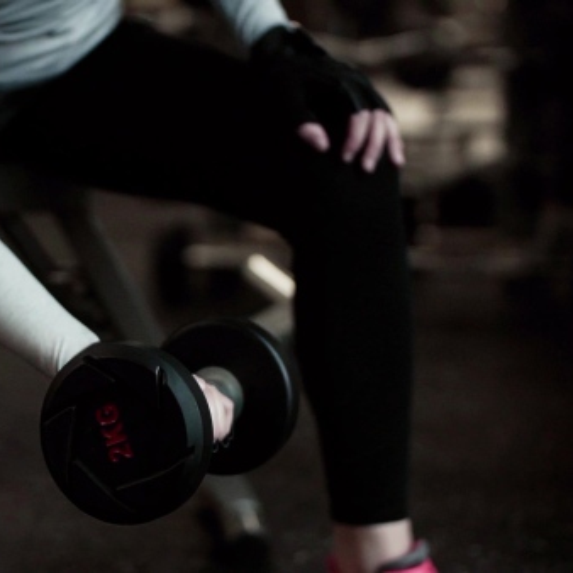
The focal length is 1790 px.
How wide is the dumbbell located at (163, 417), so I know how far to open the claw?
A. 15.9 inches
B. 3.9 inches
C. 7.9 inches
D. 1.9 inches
B
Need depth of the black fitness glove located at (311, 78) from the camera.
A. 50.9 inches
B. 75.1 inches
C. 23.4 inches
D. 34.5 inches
A
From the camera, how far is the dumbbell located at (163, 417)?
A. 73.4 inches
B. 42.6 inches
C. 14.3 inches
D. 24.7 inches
B
